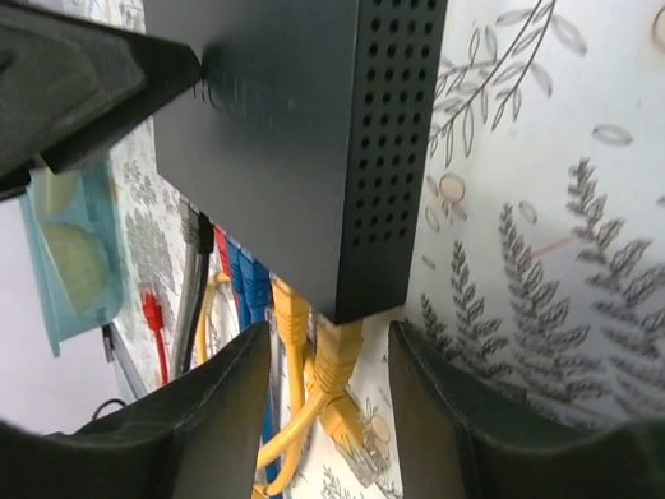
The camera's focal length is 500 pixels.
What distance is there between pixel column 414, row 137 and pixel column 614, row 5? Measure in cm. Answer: 4.9 centimetres
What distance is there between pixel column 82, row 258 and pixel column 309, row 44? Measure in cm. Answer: 50.9 centimetres
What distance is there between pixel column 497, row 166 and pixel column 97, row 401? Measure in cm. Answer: 85.3 centimetres
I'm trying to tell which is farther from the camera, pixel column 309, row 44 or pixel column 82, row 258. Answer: Pixel column 82, row 258
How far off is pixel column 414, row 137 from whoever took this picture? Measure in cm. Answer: 12.4 centimetres
